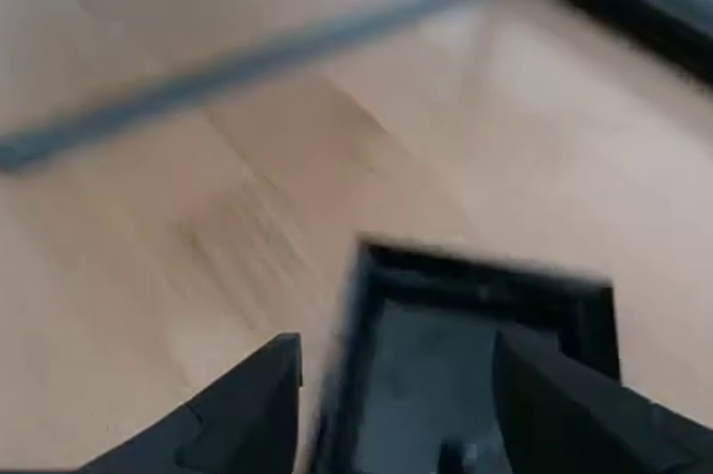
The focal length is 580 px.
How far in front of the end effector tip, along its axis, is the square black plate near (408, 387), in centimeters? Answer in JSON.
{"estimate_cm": 2.5}
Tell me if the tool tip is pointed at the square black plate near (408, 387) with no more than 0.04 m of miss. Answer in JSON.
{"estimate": true}
